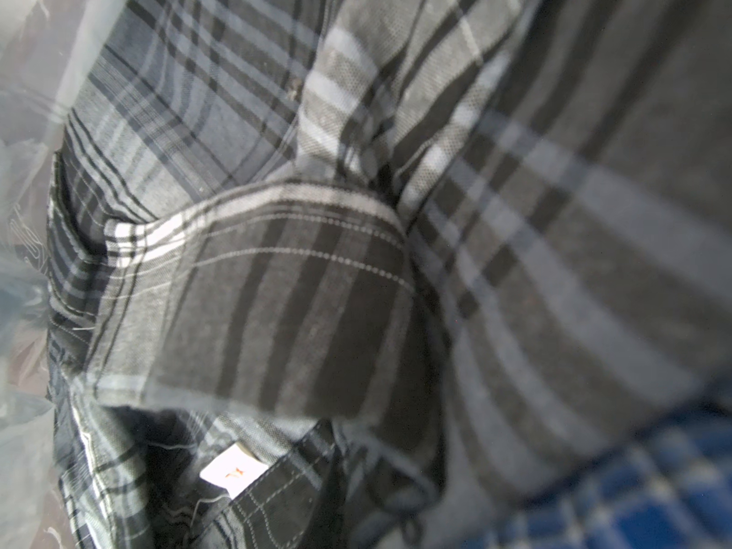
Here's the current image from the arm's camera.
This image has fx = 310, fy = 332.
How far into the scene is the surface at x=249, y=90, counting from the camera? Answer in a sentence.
I'd estimate 10.6 centimetres.
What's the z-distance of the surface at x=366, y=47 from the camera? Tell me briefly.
About 7.7 centimetres from the camera.
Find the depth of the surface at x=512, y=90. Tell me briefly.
Looks like 6.4 centimetres.
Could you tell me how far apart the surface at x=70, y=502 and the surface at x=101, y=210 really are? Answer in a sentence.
It's about 17.8 centimetres.
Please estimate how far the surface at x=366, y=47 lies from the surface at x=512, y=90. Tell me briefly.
About 3.7 centimetres, straight-line.
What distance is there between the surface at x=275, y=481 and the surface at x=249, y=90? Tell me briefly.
About 14.3 centimetres apart.
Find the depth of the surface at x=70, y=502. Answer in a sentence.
That's 19.6 centimetres.
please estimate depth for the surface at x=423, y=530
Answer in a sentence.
The surface at x=423, y=530 sits about 7.8 centimetres away.
